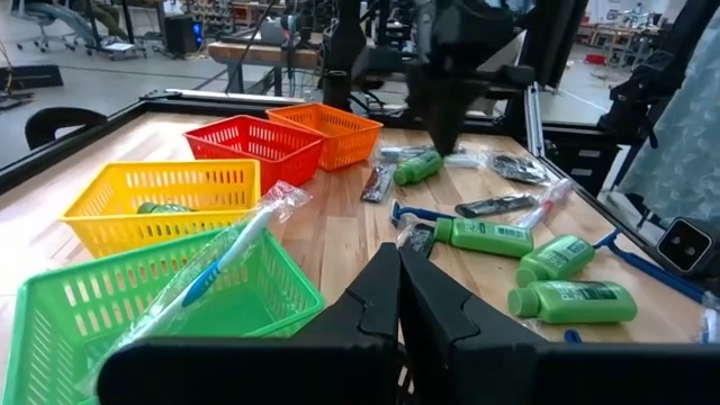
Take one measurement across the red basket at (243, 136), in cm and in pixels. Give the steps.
Real span ≈ 17.4 cm
Opposite edges: (185, 136), (315, 169)
Span in the image = √((315 - 185)² + (169 - 136)²) = 134 px
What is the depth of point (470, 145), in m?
0.732
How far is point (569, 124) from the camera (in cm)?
86.3
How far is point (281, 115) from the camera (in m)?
0.621
